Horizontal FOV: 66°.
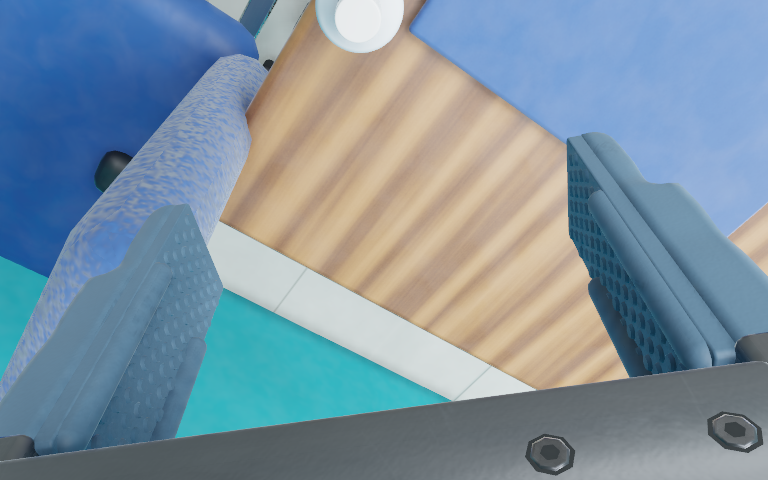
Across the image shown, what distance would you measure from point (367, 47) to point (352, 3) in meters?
0.040

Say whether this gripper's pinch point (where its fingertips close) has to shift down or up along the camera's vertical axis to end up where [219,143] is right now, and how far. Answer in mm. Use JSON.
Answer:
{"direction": "up", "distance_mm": 64}

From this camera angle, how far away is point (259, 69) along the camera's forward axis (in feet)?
1.896

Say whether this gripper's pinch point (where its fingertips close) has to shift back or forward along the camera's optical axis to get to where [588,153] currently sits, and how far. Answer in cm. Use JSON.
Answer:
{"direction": "back", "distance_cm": 2.1}

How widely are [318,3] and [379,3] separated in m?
0.037

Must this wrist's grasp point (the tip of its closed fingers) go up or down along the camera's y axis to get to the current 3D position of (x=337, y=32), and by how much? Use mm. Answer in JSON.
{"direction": "up", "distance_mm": 116}

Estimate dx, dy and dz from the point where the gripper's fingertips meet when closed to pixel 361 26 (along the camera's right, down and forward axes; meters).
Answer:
(-0.012, -0.111, 0.168)

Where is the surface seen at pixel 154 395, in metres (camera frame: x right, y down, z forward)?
(-0.046, 0.031, 0.118)

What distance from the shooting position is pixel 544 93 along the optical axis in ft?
1.520

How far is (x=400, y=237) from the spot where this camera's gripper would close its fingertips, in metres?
0.395

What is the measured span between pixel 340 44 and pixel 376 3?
4.2cm

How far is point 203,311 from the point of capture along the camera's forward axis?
14.7cm

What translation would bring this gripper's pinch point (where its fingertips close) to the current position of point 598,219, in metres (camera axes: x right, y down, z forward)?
(0.042, 0.002, -0.040)

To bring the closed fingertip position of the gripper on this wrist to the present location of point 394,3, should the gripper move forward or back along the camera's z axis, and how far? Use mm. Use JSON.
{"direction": "forward", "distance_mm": 186}

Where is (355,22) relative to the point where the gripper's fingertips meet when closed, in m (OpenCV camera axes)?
(-0.015, -0.113, 0.167)

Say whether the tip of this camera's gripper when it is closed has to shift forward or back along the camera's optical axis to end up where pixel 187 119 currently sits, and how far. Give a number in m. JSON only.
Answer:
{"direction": "forward", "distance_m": 0.277}

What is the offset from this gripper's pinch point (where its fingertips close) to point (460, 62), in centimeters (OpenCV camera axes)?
(5.9, -13.0, 29.7)

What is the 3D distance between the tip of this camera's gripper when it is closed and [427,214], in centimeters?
38.4

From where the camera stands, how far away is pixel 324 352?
1.547 metres

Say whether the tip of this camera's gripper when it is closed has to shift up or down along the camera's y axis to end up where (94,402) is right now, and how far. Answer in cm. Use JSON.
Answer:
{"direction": "down", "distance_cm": 3.2}
